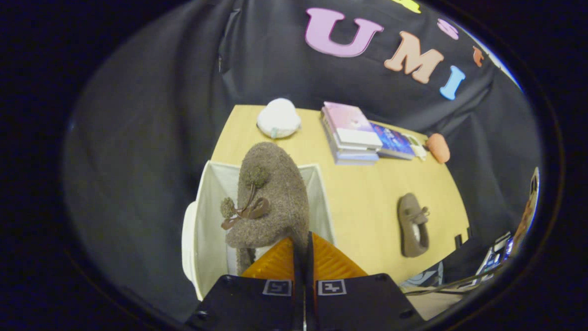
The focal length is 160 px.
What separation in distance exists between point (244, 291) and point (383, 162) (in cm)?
63.9

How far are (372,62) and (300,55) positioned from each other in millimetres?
343

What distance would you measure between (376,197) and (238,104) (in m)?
0.805

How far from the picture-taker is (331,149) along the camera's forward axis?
54.3 centimetres

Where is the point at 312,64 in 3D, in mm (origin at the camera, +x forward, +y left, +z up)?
(613, -75, 531)

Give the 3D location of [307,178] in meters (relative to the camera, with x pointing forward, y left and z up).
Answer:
(0.298, -0.025, -0.027)

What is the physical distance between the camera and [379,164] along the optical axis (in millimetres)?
553

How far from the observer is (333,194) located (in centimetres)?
43.2

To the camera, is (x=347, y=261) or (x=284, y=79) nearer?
(x=347, y=261)

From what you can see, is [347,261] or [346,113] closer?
[347,261]

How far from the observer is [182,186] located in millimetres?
580

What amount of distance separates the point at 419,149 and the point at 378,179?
43.9 centimetres

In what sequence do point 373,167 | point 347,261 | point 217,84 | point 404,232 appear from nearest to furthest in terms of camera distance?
1. point 347,261
2. point 404,232
3. point 373,167
4. point 217,84

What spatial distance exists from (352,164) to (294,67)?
56.0 centimetres

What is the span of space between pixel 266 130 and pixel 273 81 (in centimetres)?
37.2

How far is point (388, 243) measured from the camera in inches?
13.36

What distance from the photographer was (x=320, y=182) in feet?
0.845

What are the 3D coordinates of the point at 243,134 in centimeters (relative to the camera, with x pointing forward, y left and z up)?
(55.7, 18.2, 12.8)

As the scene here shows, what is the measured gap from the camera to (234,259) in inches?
10.52

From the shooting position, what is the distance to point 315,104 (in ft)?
2.645

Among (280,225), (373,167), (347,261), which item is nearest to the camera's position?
(347,261)

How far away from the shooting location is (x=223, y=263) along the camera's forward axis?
238 mm
